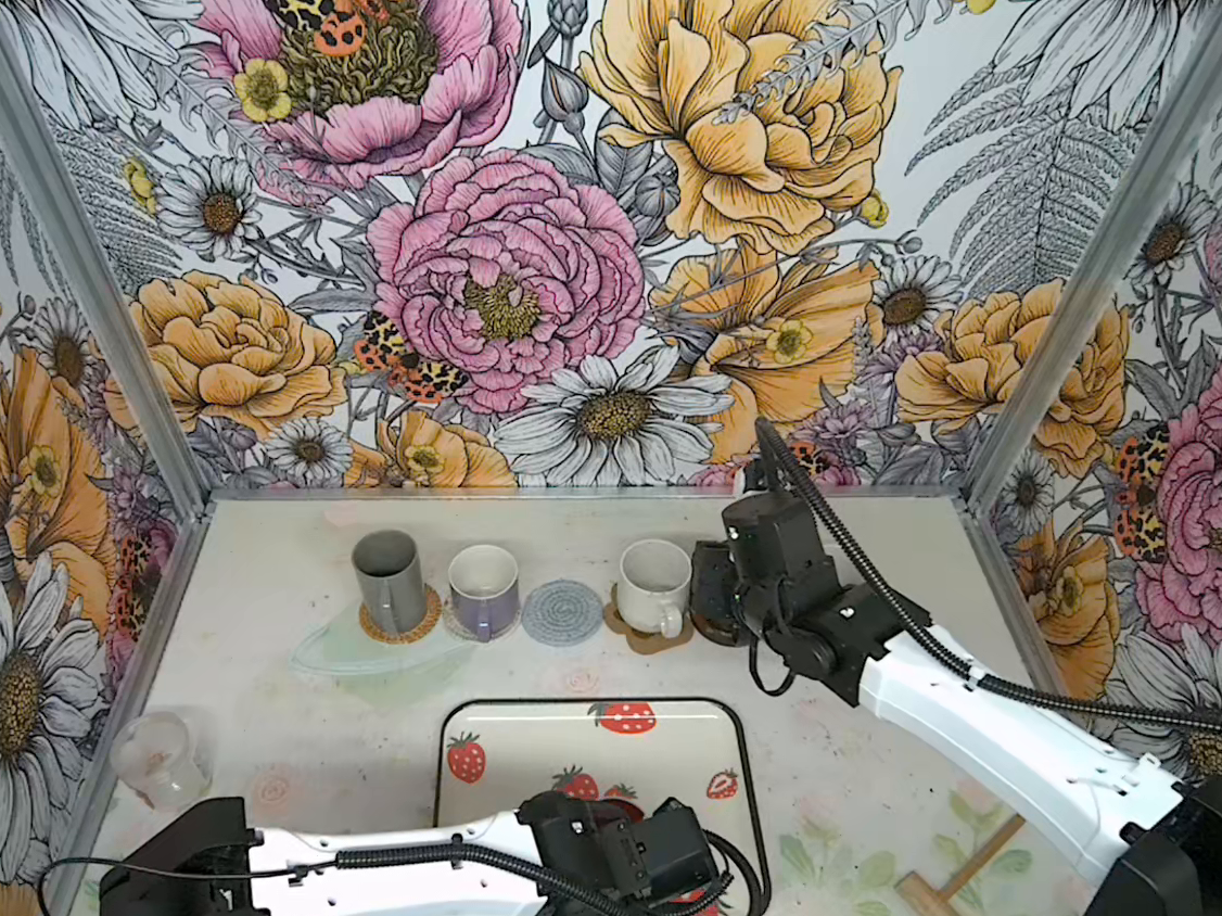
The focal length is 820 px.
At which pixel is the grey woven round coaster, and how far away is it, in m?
(562, 611), 1.102 m
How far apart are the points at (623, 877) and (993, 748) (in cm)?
25.8
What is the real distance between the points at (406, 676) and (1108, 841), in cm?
77.2
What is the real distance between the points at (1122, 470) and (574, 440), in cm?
69.4
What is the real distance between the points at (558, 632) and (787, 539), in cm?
50.3
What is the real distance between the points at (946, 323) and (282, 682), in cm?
97.4
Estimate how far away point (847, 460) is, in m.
1.262
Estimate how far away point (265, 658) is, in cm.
105.7
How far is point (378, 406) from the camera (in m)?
1.174
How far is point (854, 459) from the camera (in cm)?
126.1
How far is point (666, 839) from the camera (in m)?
0.595
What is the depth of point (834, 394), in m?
1.161
